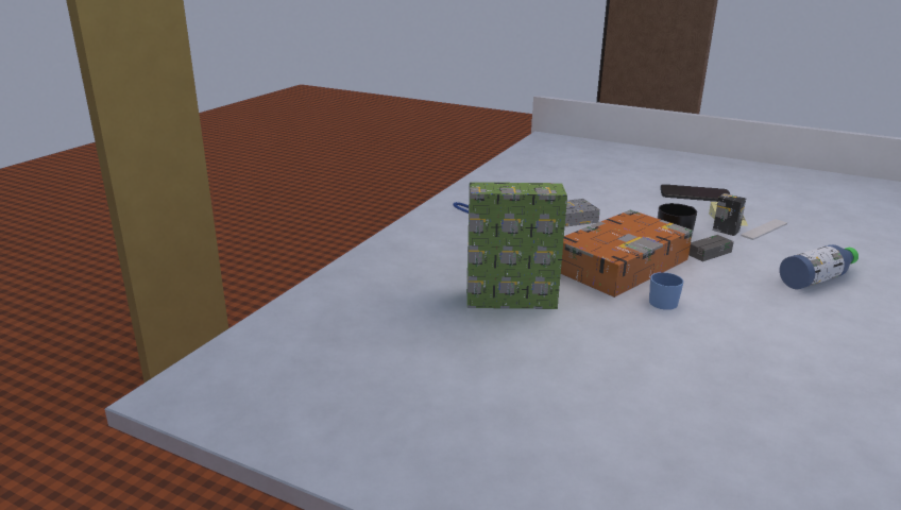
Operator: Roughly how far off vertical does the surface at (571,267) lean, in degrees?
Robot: 0
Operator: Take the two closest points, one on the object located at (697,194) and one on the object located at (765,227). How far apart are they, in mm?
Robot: 120
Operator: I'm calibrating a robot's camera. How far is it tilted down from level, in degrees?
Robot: 25
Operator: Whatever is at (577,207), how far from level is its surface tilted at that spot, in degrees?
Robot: 2
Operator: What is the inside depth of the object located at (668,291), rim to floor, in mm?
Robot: 41
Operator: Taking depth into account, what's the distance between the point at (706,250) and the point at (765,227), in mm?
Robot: 238
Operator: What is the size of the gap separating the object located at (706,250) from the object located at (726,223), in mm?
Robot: 71
